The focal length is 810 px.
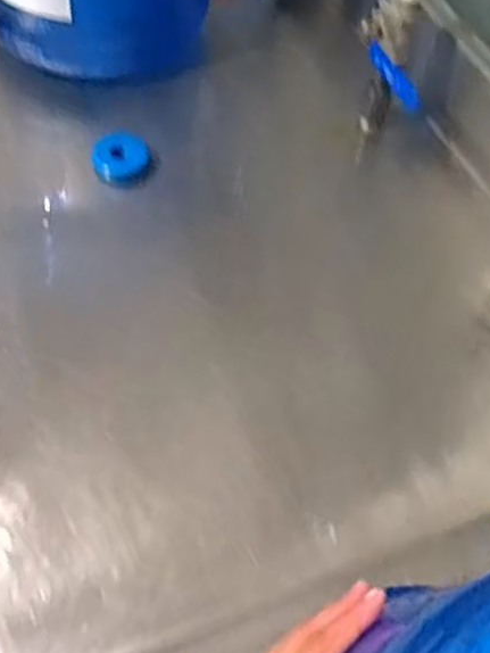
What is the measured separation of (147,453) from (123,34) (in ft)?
1.443

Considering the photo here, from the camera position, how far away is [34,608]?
55.5cm

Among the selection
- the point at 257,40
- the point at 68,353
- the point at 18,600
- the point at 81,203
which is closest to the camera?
the point at 18,600

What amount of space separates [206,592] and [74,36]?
0.547 metres

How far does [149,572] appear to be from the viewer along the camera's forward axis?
0.580 metres

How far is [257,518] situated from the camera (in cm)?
60.8

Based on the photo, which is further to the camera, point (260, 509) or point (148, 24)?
point (148, 24)

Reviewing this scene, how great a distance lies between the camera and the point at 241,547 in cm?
59.1

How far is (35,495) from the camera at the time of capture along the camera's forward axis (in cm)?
60.2

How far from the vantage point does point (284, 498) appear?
0.619m

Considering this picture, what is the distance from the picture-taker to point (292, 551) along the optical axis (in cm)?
59.5

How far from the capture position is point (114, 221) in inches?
29.81

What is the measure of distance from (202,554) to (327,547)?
0.296 ft

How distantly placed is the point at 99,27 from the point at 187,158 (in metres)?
0.162

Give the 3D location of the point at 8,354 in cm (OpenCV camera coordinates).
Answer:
(-19.6, 2.3, 66.2)

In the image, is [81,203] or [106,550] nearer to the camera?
[106,550]

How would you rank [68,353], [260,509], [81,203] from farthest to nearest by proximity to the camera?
[81,203], [68,353], [260,509]

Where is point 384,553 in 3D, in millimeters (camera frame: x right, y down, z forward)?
(100, 163, 608)

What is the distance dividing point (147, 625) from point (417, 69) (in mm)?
608

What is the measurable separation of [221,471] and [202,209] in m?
0.259

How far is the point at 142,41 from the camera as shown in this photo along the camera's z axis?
0.830 meters

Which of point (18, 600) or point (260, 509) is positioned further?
point (260, 509)

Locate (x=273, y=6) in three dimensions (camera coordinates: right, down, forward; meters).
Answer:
(0.035, -0.400, 0.992)
